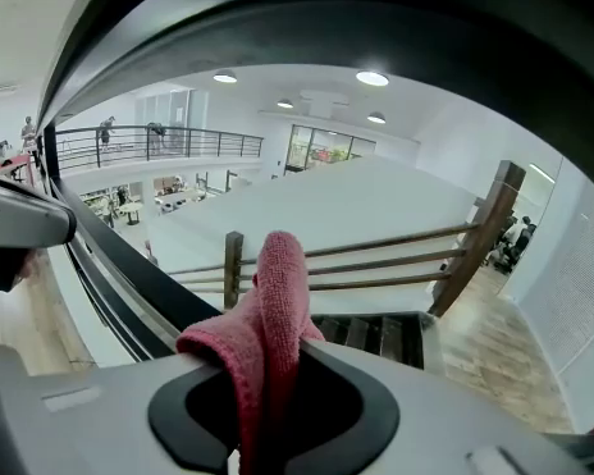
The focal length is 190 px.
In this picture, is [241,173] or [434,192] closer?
[434,192]

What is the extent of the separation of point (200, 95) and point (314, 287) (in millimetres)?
6341

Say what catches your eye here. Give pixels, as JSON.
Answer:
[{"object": "red cloth", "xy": [268, 316]}]

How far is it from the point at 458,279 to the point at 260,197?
5.521 ft

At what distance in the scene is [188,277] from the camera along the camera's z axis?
2.594 metres

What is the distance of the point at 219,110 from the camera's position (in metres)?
5.163

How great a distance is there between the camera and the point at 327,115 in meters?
5.046

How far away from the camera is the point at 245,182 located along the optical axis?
318.00 inches

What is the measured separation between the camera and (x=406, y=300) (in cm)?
137.3

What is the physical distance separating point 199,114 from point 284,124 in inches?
126.23

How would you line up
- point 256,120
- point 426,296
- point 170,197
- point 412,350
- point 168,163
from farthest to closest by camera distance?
point 256,120
point 170,197
point 168,163
point 426,296
point 412,350

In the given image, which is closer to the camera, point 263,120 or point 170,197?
point 170,197

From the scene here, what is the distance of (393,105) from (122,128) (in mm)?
6663

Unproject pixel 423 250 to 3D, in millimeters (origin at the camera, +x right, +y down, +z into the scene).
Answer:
(891, 82, 1246)

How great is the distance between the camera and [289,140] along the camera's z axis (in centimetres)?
707.0

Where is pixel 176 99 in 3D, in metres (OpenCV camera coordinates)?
(-3.895, -4.675, 4.939)

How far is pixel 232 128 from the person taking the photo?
5.934m

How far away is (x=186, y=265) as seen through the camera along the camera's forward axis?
2.541 m
